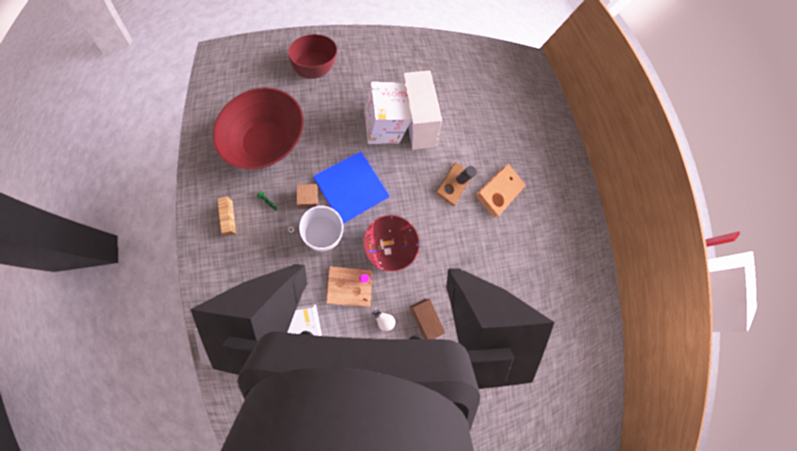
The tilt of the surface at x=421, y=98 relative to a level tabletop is 15°.
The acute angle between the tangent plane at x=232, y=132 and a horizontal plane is 50°.
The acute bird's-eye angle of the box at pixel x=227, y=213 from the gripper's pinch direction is 74°.
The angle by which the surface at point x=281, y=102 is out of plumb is 33°.
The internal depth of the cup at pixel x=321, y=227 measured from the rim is 57 millimeters.
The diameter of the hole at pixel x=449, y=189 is 23 millimeters.
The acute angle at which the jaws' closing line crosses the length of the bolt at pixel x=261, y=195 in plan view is 37°.
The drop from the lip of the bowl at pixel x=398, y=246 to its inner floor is 43 millimeters.
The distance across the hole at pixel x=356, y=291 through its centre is 16 millimeters.
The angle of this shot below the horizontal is 72°.
